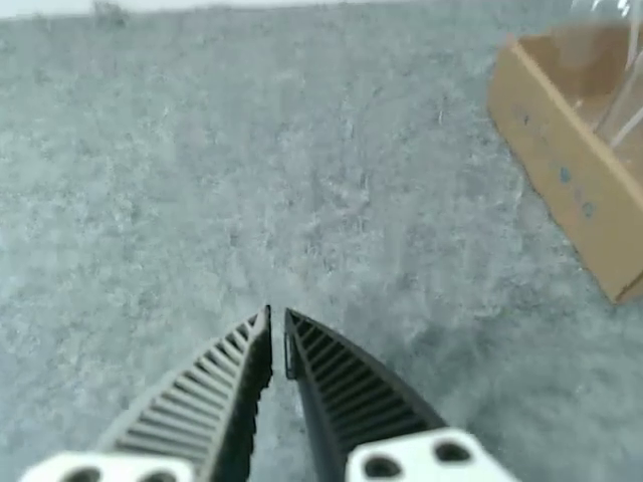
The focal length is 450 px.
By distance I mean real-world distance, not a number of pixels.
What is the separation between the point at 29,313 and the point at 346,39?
31.2cm

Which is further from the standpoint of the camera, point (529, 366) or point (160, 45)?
point (160, 45)

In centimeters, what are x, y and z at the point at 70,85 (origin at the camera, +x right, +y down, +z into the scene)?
(-20.3, -12.9, 37.1)

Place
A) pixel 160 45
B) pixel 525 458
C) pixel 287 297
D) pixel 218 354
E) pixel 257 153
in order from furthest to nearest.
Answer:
pixel 160 45
pixel 257 153
pixel 287 297
pixel 525 458
pixel 218 354

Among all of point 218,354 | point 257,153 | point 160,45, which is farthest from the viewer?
point 160,45

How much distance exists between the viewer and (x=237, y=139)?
314mm

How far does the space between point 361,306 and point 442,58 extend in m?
0.24

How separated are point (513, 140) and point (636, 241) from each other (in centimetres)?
10.6

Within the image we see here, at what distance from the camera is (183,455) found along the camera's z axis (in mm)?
76

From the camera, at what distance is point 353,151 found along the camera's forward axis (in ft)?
0.90

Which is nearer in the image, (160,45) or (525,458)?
(525,458)

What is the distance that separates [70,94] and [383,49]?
0.834ft

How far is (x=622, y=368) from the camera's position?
0.19 metres

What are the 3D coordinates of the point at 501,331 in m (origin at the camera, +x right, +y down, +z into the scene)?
(0.081, 0.039, 0.203)

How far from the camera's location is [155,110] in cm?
34.0

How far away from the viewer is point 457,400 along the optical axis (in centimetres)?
18.8

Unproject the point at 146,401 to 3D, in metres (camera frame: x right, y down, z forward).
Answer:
(-0.034, 0.031, 0.089)

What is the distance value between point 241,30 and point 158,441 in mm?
394

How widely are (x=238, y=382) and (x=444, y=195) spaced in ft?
0.61

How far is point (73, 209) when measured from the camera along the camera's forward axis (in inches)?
10.45

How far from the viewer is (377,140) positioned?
0.28 m

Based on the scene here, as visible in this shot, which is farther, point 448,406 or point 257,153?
point 257,153

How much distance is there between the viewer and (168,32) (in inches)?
16.05
